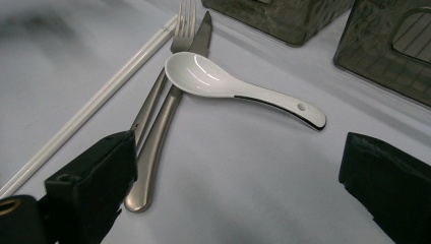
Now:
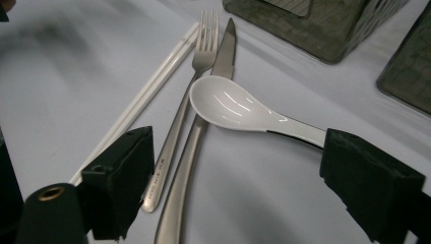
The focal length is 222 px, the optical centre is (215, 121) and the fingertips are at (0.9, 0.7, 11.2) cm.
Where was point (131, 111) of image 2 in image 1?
[109, 87]
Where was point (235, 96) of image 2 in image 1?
[207, 69]
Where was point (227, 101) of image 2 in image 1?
[199, 73]
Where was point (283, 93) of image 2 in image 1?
[251, 69]
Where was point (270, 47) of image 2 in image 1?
[243, 34]
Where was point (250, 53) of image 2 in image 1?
[224, 39]
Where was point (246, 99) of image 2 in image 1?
[217, 71]
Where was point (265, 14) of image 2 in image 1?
[238, 7]
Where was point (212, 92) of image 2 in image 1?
[186, 65]
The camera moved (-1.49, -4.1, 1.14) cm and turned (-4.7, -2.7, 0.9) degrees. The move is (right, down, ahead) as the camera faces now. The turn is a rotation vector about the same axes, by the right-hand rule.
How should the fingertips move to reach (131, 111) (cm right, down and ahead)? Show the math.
Same point in image 1: (109, 87)
Lens distortion: small
With the camera's turn undone = (109, 87) rotated by (4.7, 2.7, -0.9) degrees = (119, 71)
Shift in y = 71 − 111 = -40 px
Pixels from centre = 71 − 121 = -50 px
Depth = (focal length × move down − pixels from centre × move ahead) ÷ shift = (222 × (-4.1) − (-50) × 1.14) ÷ (-40) = (-910.2 − (-57)) ÷ (-40) = -853.2 ÷ (-40) = 21.3 cm
Right of the camera = (x − centre x) × depth ÷ focal length = (131 − 215) × 21.3 ÷ 222 = -8.1 cm
Down from the camera = (y − centre y) × depth ÷ focal length = (111 − 121) × 21.3 ÷ 222 = -1.0 cm
Offset = (right, down, depth) − fingertips = (-8.1, -1.0, 21.3) − (0.9, 0.7, 11.2) = (-9.0, -1.7, 10.1) cm
Is that point where the fingertips would close? no
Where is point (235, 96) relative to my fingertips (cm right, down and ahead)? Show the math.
Same point in image 1: (207, 69)
Lens distortion: small
With the camera's turn undone = (207, 69) rotated by (4.7, 2.7, -0.9) degrees = (216, 49)
Shift in y = 49 − 96 = -47 px
Pixels from centre = 49 − 121 = -72 px
Depth = (focal length × move down − pixels from centre × move ahead) ÷ shift = (222 × (-4.1) − (-72) × 1.14) ÷ (-47) = (-910.2 − (-82.08)) ÷ (-47) = -828.12 ÷ (-47) = 17.6 cm
Right of the camera = (x − centre x) × depth ÷ focal length = (235 − 215) × 17.6 ÷ 222 = 1.6 cm
Down from the camera = (y − centre y) × depth ÷ focal length = (96 − 121) × 17.6 ÷ 222 = -2.0 cm
Offset = (right, down, depth) − fingertips = (1.6, -2.0, 17.6) − (0.9, 0.7, 11.2) = (0.7, -2.7, 6.4) cm
Is that point where the fingertips would close? no
